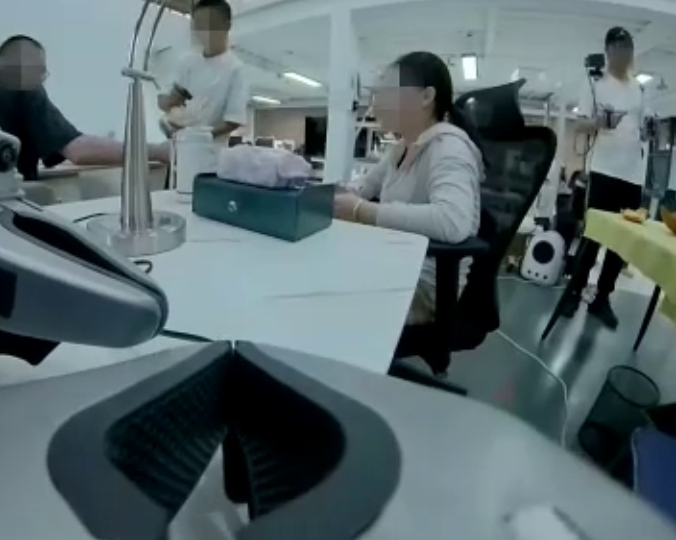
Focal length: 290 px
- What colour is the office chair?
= Black
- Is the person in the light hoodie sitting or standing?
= The person in the light hoodie is sitting in a chair.
- For this image, is the camera closer to the green box @ (265, 204) or not, when compared with the curved stem @ (135, 143)? Answer yes or no.
= no
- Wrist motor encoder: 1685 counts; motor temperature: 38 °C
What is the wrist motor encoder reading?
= 1685 counts
- At what distance from the camera does the point at (350, 6) appear in centimeters? Digits only.
= 226.4
- Who's closer to the camera, the point at (4, 254) or the point at (371, 16)?
= point at (4, 254)
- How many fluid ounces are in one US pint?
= 16 fluid ounces
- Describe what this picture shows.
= A gripper is in the foreground by a white table holding a dark green box and a metal stand, with one person seated in an office chair and others around the bright room.
